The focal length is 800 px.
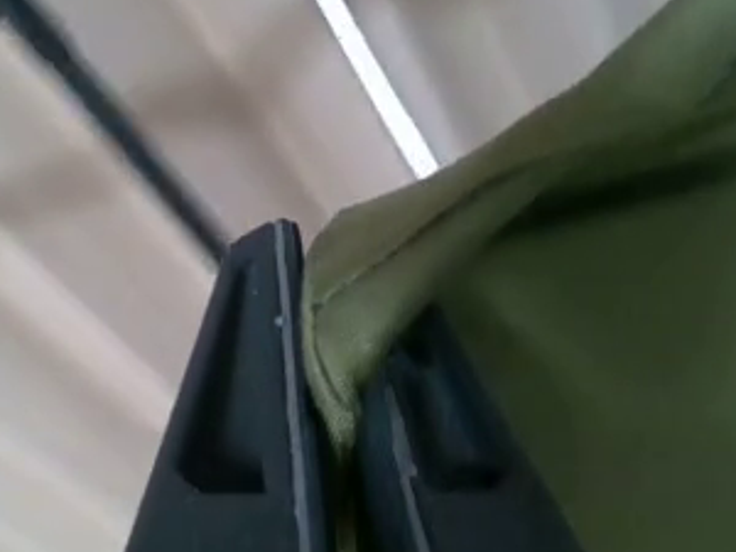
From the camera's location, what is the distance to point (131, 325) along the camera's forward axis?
780 millimetres

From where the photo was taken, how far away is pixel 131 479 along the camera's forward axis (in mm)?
966

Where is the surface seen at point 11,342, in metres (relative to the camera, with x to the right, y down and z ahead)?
(-0.359, 0.066, 0.766)

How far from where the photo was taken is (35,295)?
0.733m

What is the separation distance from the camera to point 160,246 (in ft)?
2.358

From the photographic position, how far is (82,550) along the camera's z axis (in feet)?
3.459

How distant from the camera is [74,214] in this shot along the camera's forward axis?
26.35 inches

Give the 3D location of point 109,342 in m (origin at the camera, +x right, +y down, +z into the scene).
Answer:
(-0.264, 0.067, 0.791)

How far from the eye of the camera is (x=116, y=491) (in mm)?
975

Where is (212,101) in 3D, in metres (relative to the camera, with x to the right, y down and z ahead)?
(-0.126, -0.140, 0.634)

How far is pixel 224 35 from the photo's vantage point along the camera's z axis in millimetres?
598

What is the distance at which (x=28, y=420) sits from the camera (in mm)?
854
